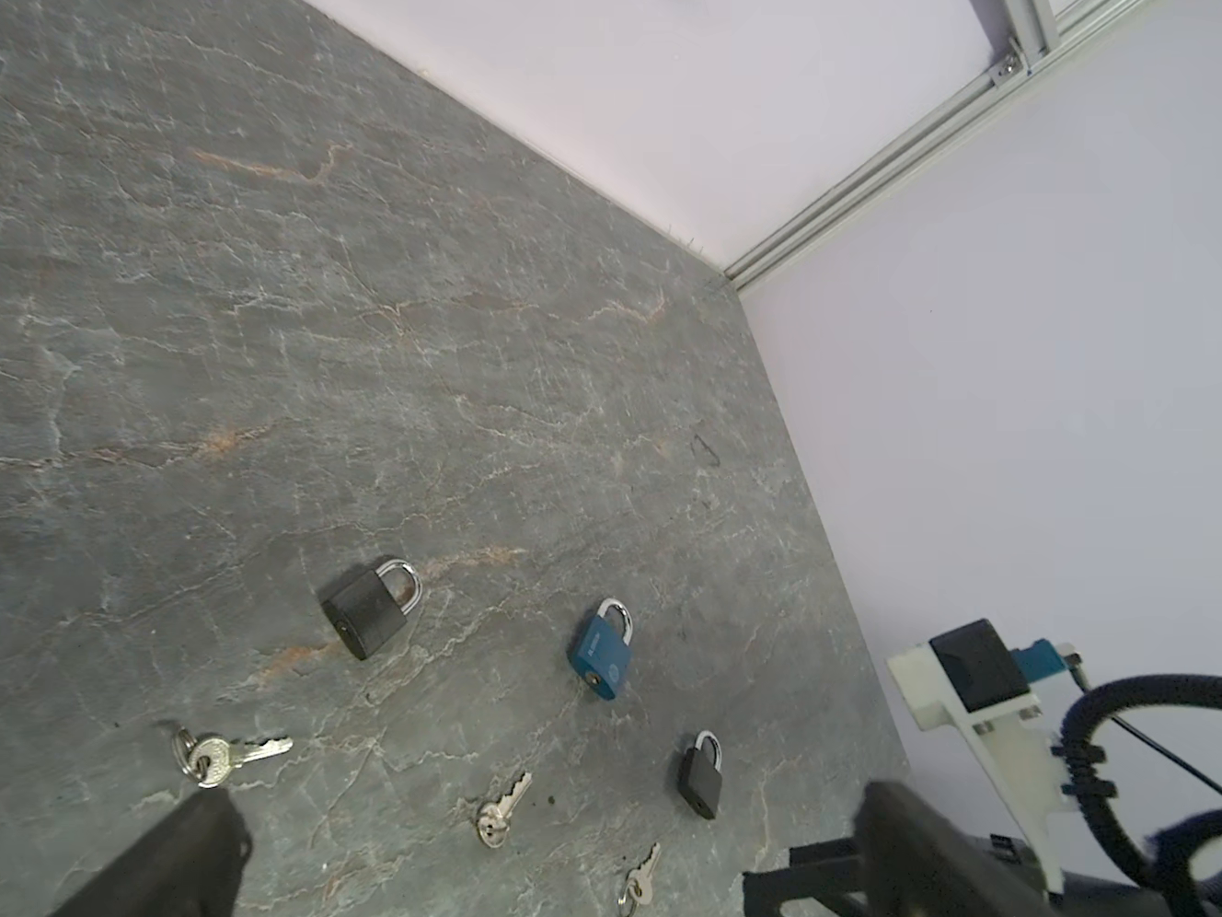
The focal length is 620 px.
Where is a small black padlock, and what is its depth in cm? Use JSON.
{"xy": [363, 609], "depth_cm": 29.6}
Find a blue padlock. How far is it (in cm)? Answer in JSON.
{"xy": [602, 651], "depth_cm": 39.0}
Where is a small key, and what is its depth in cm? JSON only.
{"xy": [639, 885], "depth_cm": 35.6}
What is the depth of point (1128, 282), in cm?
62.9
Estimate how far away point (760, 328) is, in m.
0.893
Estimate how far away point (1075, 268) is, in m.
0.660
